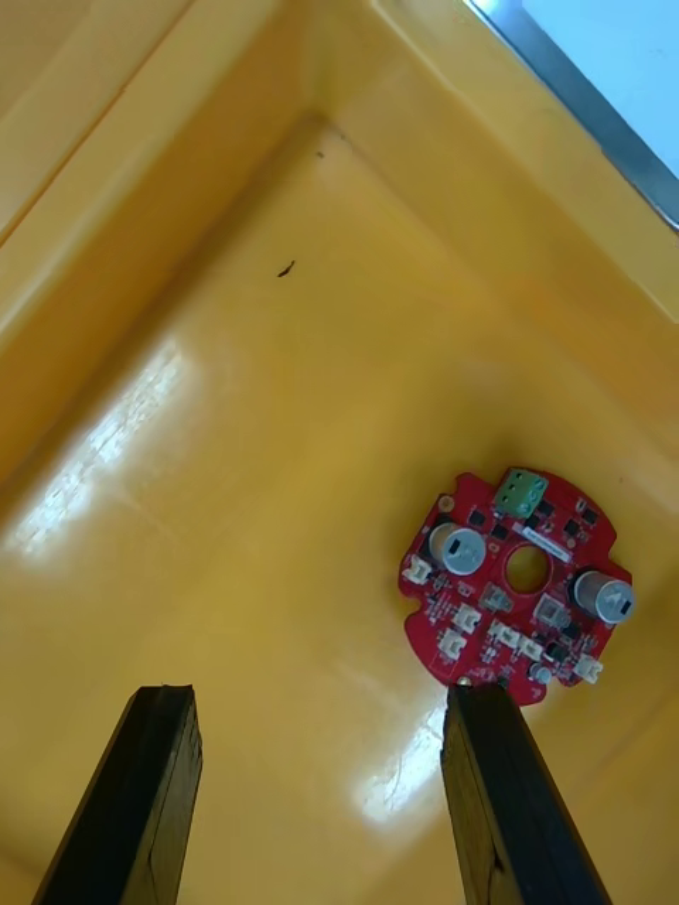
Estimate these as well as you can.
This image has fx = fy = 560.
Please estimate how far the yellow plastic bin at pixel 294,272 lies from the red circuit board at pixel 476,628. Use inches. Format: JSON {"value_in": 5.8}
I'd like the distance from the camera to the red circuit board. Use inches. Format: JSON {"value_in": 8.1}
